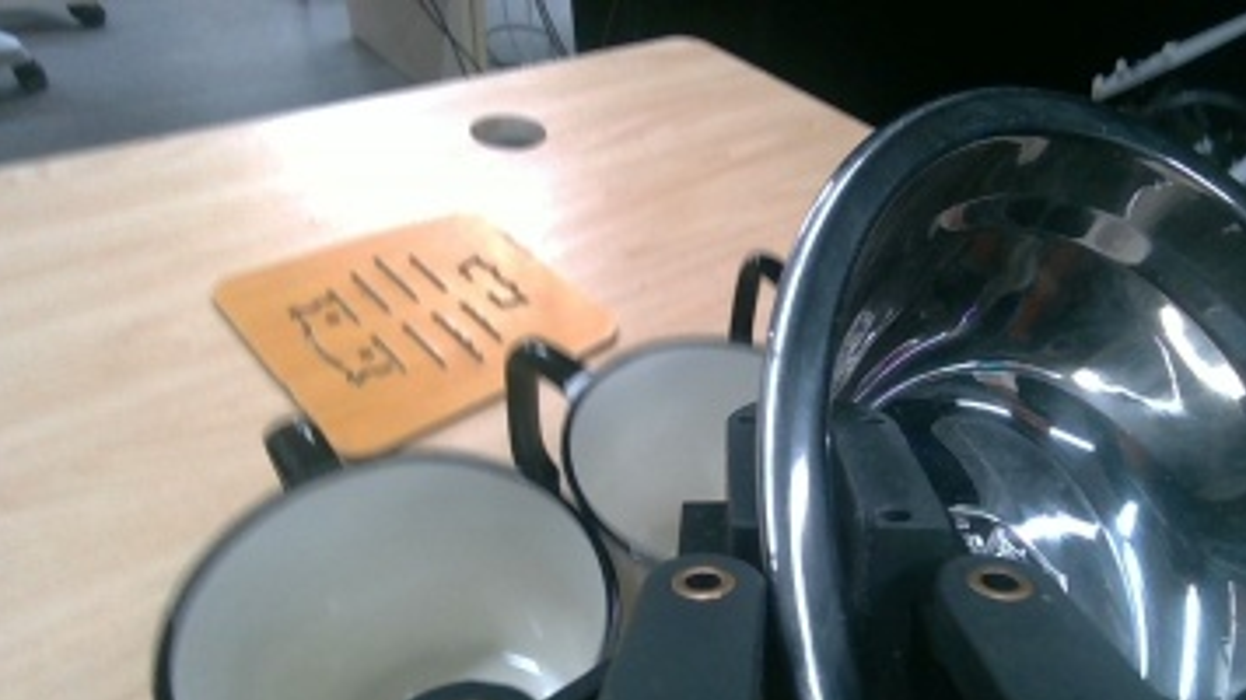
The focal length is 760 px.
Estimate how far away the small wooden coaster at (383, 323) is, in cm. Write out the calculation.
Physical span ≈ 13.8 cm
Opposite edges: (279, 378), (532, 258)
Apparent span = sqrt((532 - 279)^2 + (378 - 258)^2) = 280 px
Distance = focal length * physical span / apparent span = 760 * 13.8 / 280 = 37.5 cm
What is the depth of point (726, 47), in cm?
161.8
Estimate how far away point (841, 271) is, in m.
0.097
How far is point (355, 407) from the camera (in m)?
0.316
